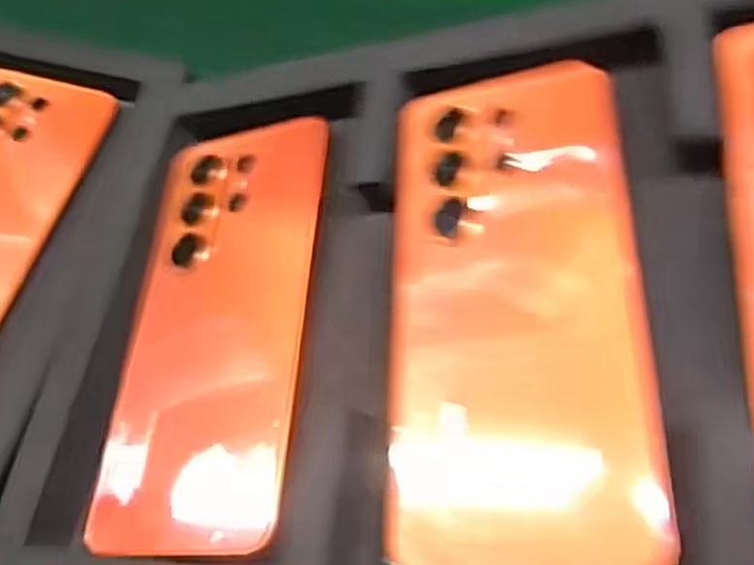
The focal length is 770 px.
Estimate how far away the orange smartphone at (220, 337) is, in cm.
29.8
